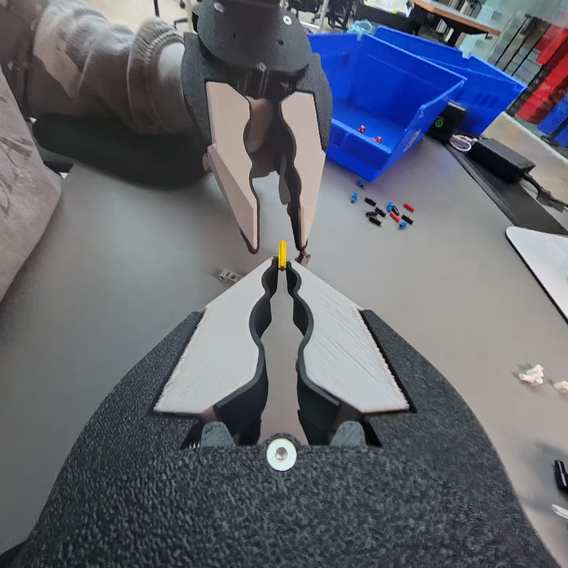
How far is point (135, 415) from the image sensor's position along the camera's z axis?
6.2 centimetres

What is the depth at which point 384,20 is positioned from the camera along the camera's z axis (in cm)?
193.0

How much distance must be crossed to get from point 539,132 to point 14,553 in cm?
558.6

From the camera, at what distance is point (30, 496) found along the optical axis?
12.3cm

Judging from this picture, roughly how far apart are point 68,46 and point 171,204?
0.560ft

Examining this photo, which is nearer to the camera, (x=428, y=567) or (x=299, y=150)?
(x=428, y=567)

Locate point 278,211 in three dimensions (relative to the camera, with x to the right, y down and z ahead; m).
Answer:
(-0.008, -0.082, 0.293)

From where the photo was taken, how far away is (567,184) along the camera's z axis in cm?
265.2

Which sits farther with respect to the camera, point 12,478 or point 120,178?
point 120,178

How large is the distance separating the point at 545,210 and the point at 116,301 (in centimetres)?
64.5

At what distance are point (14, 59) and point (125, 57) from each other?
0.105 metres

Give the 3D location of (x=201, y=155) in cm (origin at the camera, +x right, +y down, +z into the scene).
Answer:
(-9.5, -14.7, 29.8)

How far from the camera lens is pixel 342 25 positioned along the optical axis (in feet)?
14.080

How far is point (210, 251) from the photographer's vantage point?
237mm

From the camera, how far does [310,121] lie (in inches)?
6.70

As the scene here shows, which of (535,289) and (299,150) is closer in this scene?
(299,150)

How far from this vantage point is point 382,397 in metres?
0.067

